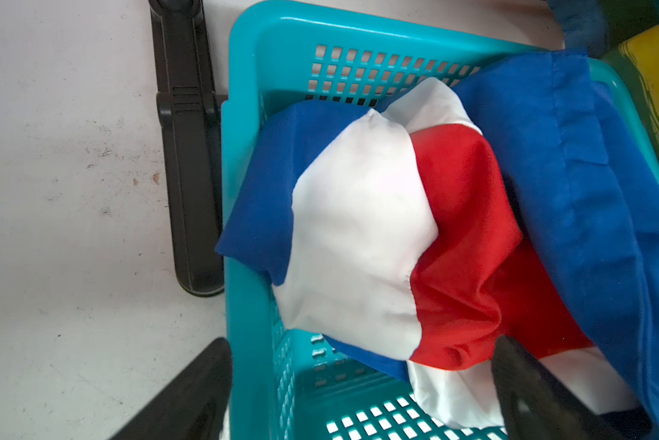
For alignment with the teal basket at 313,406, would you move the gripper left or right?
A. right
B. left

B

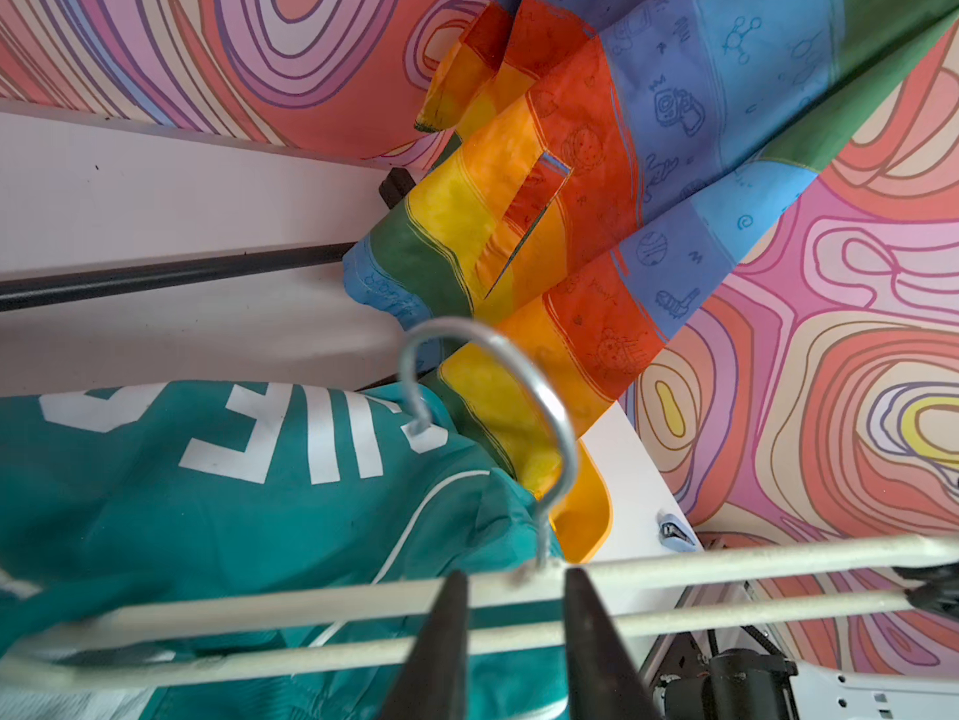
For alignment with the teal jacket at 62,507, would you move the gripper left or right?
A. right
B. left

B

